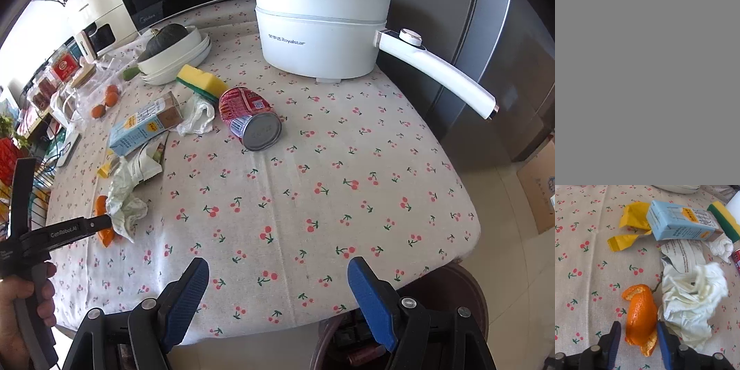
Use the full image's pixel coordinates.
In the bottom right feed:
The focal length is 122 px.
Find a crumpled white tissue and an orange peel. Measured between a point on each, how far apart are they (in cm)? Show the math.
Crumpled white tissue: at (692, 300), depth ≈ 11.0 cm
Orange peel: at (642, 316), depth ≈ 11.1 cm
Offset in the image plane ≈ 5.0 cm
Depth offset = 11.1 - 11.0 = 0.1 cm
Total distance = sqrt(offset in the image plane^2 + depth offset^2) = sqrt(5.0^2 + 0.1^2) = 5.0 cm
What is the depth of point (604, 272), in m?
0.141
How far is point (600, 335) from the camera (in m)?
0.124
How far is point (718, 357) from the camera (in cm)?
6.2
